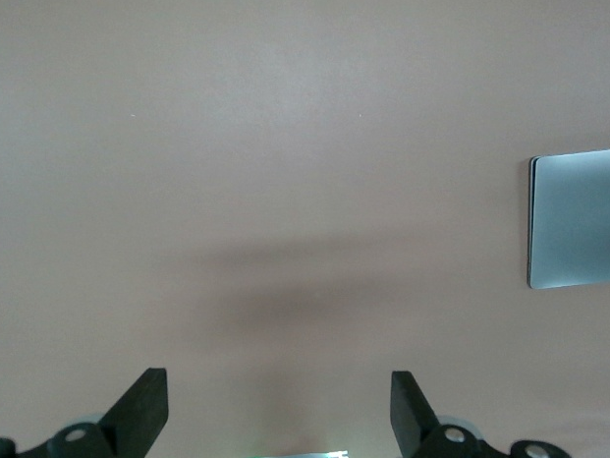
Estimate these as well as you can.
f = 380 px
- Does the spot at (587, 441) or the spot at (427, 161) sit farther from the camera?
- the spot at (587, 441)
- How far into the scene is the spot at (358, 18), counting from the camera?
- 0.530 metres
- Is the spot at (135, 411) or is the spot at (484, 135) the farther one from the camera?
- the spot at (484, 135)
